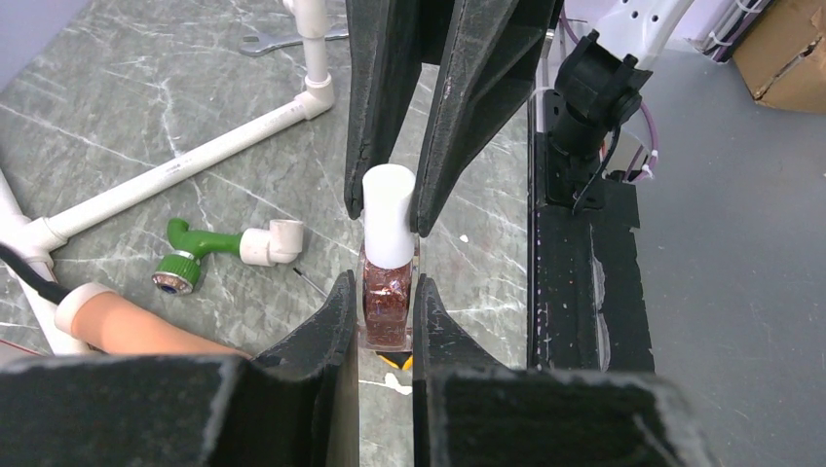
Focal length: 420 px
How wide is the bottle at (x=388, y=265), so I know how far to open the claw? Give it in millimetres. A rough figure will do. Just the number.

18

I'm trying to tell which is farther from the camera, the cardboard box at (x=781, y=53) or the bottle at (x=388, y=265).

cardboard box

